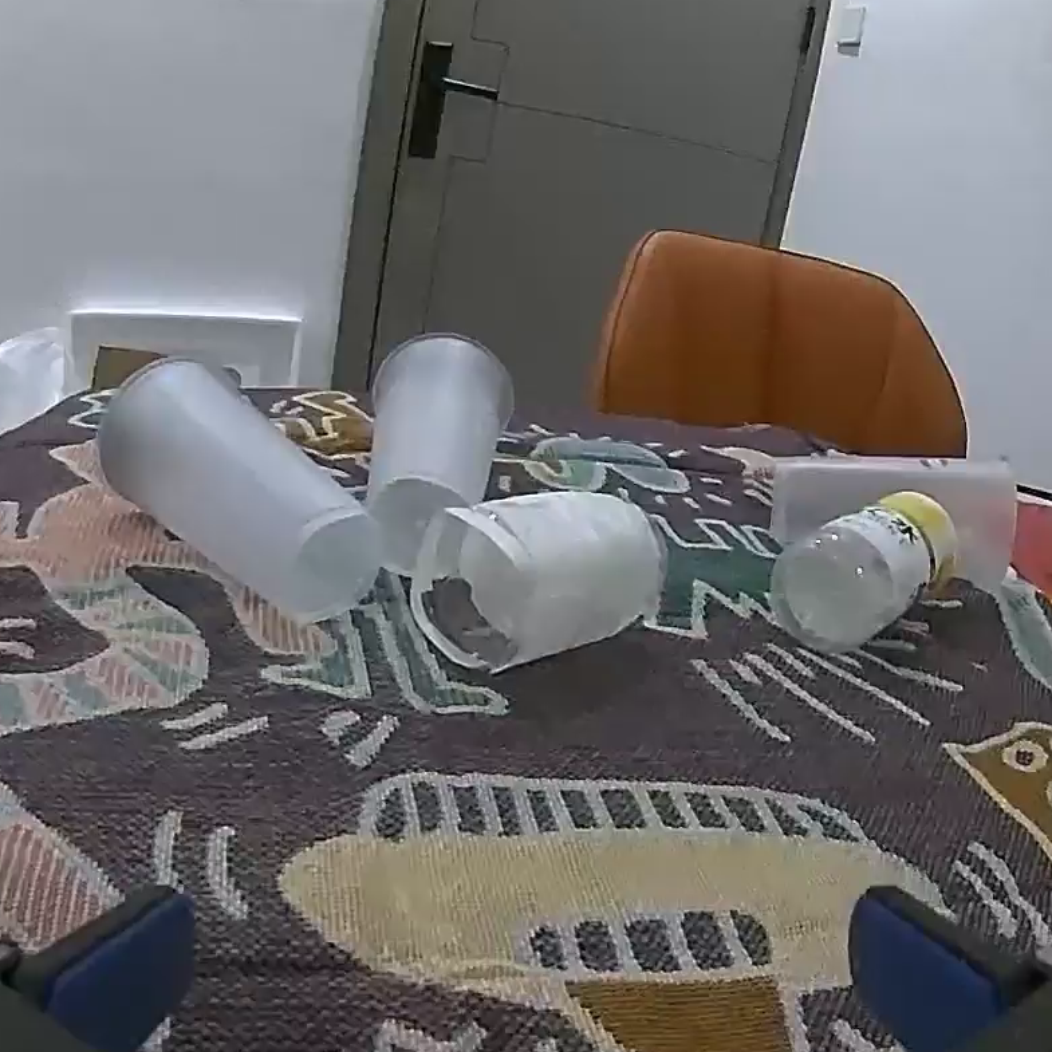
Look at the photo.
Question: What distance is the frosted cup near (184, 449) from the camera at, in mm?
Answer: 436 mm

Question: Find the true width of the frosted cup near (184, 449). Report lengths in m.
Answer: 0.066 m

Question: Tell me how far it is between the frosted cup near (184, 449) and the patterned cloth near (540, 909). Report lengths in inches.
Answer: 10.7 in

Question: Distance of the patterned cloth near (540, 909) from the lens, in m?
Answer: 0.305 m

